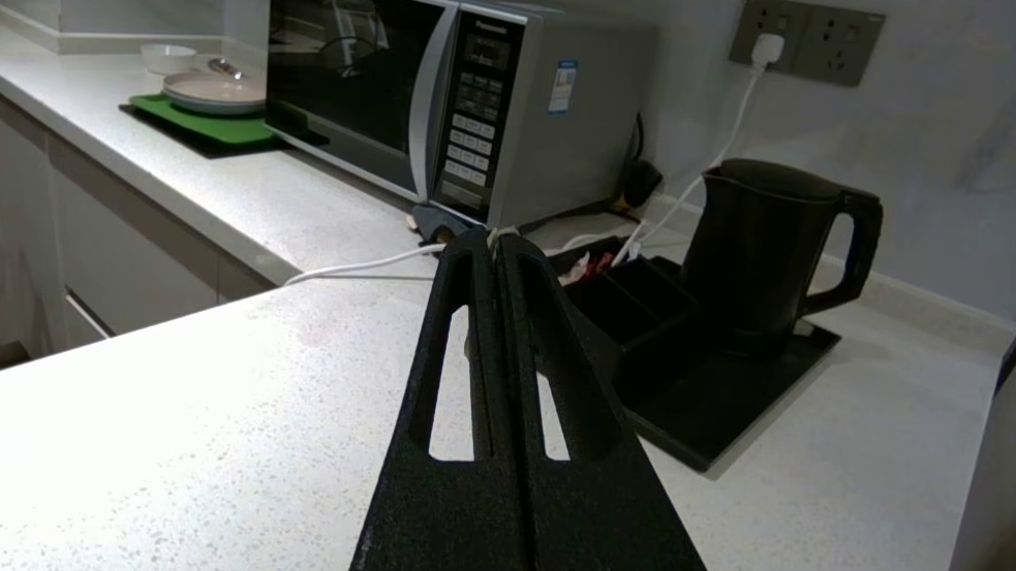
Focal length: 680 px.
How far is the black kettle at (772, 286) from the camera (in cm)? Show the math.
Actual size ≈ 19.4 cm
Edges: (758, 351), (799, 170)
Apparent size = sqrt((799 - 758)^2 + (351 - 170)^2) = 186 px
Depth = focal length * actual size / apparent size = 680 * 19.4 / 186 = 70.9 cm
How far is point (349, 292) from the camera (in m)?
0.724
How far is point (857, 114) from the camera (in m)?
0.867
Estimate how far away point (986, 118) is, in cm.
78.7
